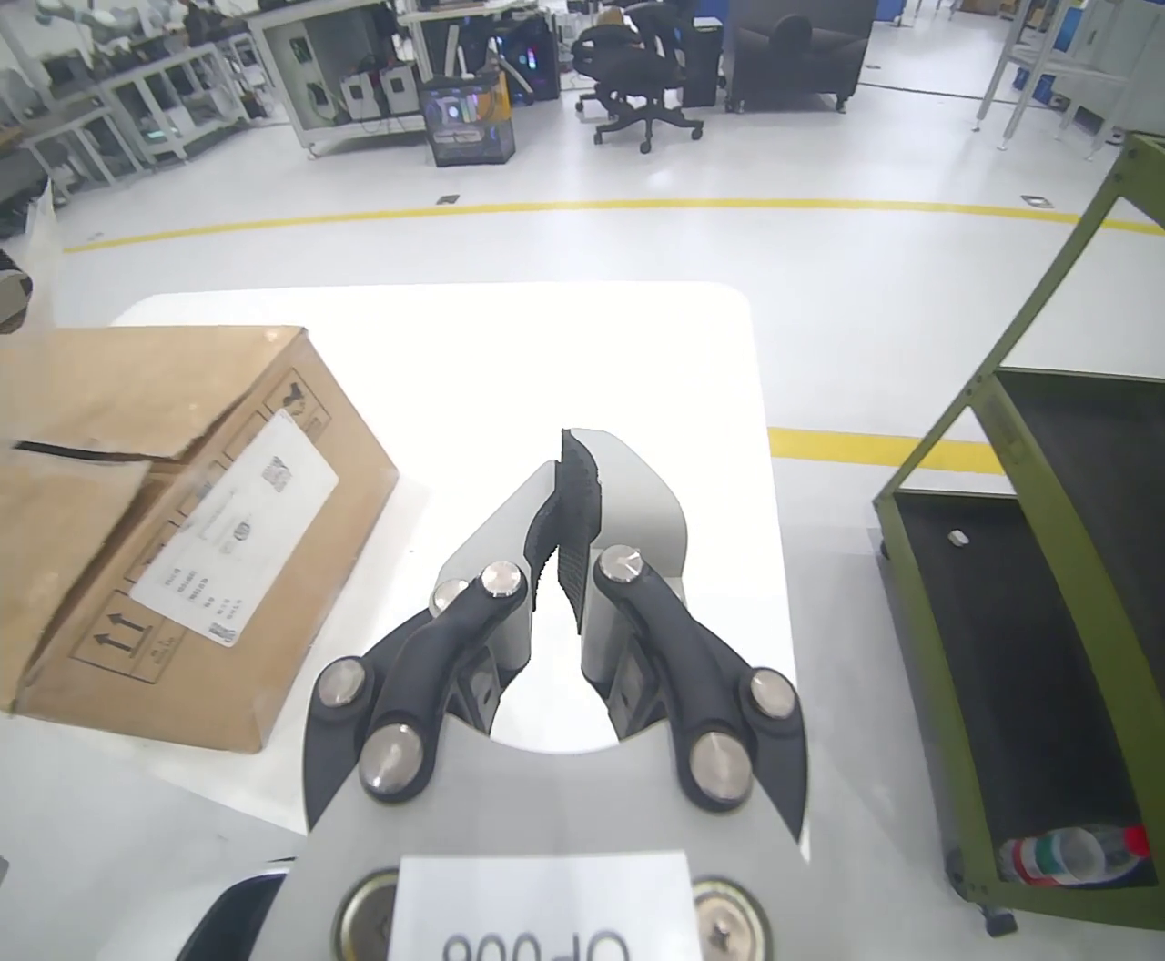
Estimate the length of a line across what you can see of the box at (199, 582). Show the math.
True size ≈ 27.3 cm
Edges: (199, 326), (199, 746)
Apparent size = 746 - 326 = 420 px
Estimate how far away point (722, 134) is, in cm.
240.2
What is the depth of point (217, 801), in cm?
26.4
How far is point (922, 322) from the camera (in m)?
1.308
